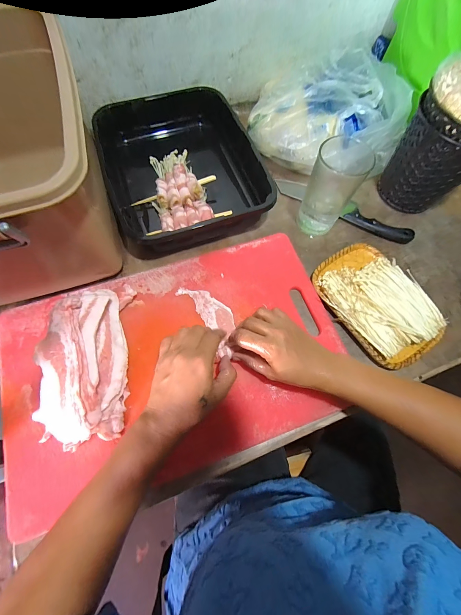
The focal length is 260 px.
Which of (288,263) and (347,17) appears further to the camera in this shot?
(347,17)

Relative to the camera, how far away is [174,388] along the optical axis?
0.27 m

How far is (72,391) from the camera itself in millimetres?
262

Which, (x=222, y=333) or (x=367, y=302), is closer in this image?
(x=222, y=333)

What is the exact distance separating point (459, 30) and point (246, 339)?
544 millimetres

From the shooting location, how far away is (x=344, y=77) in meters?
0.42

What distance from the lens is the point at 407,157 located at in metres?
0.39

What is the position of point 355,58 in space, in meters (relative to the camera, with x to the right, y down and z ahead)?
(0.197, -0.391, 0.407)

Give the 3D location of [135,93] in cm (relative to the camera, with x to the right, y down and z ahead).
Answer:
(-17.0, -38.4, 46.4)

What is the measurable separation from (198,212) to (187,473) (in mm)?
362

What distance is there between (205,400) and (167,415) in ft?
0.13

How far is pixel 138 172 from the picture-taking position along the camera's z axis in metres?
0.51

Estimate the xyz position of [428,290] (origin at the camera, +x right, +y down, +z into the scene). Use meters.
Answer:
(0.316, -0.027, 0.413)

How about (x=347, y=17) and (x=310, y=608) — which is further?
(x=347, y=17)

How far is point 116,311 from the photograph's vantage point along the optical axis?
344 mm

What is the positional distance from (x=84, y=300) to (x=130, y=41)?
0.42m

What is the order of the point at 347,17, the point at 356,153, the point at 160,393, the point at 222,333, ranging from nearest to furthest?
the point at 160,393 < the point at 222,333 < the point at 356,153 < the point at 347,17

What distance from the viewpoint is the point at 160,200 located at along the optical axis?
16.54 inches

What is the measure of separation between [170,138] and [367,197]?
38.8 cm

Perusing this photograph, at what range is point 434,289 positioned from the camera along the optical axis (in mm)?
411

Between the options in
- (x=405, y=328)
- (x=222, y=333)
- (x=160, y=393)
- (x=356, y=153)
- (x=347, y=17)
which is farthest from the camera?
(x=347, y=17)

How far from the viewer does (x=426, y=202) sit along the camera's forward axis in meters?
0.43

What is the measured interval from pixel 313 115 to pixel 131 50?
31.0cm
